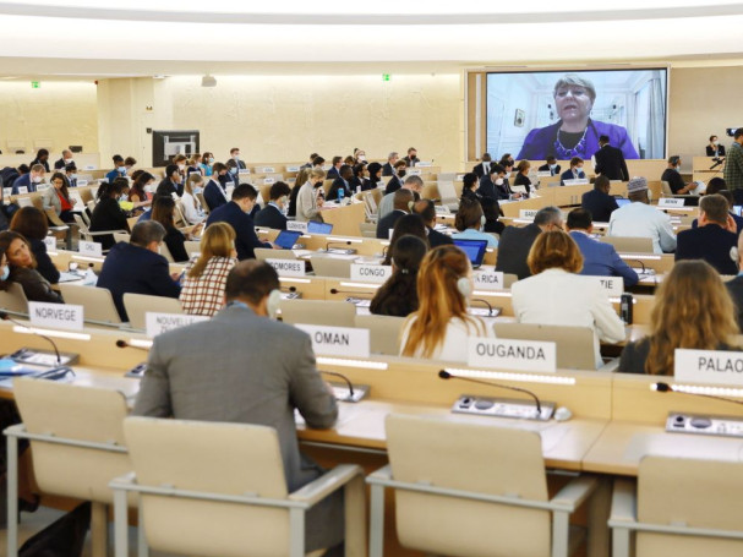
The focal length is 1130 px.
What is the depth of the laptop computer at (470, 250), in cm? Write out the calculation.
Opposite edges: (453, 243), (488, 243)
True size across the view ≈ 24.1 cm
Size in the image = 488 − 453 = 35 px
Depth = focal length × true size / size in the image = 1130 × 24.1 / 35 = 778.1 cm
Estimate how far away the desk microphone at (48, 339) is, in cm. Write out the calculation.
Opposite edges: (9, 319), (62, 362)
True size across the view ≈ 29.3 cm
Size in the image = √((62 − 9)² + (362 − 319)²) = 68 px
Depth = focal length × true size / size in the image = 1130 × 29.3 / 68 = 486.9 cm
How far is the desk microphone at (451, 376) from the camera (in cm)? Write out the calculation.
Opposite edges: (440, 369), (541, 410)
True size across the view ≈ 37.7 cm
Size in the image = √((541 − 440)² + (410 − 369)²) = 109 px
Depth = focal length × true size / size in the image = 1130 × 37.7 / 109 = 390.8 cm
